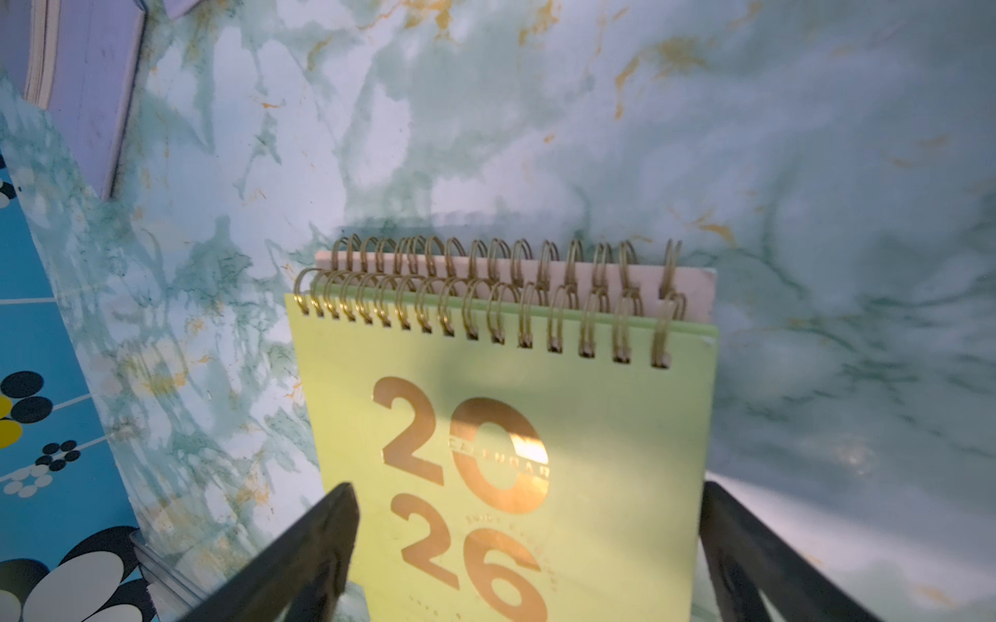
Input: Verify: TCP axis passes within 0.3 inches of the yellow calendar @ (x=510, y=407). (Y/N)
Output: N
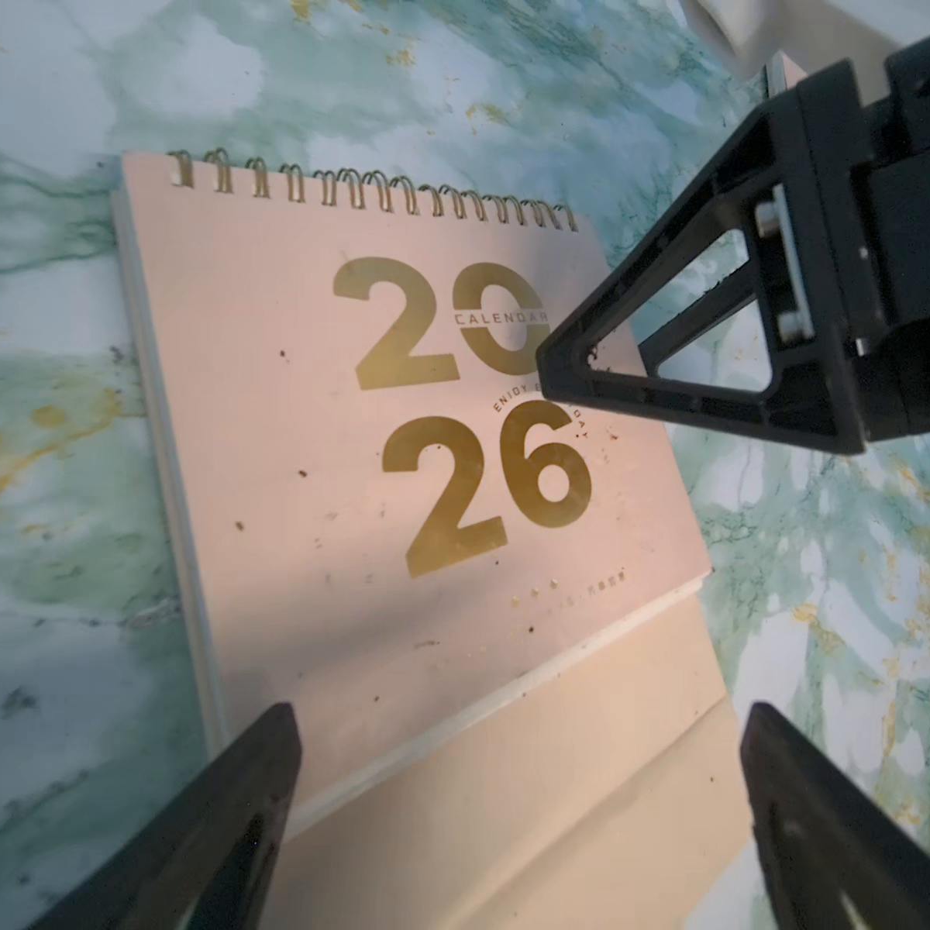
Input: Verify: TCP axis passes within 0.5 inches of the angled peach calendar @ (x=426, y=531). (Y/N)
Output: N
